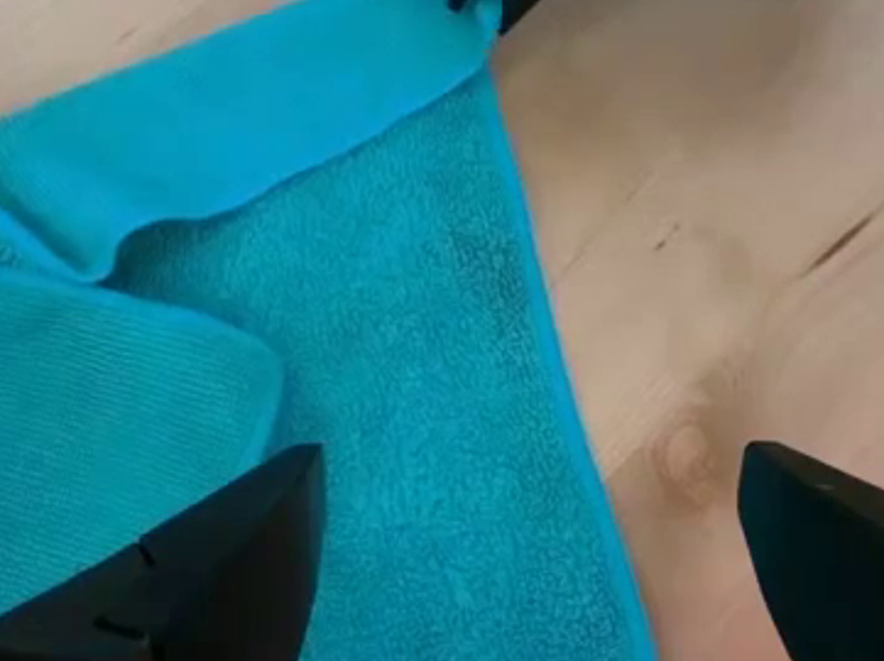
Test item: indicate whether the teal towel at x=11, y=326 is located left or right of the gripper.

I'd say left.

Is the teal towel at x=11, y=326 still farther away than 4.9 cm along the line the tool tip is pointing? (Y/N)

Y

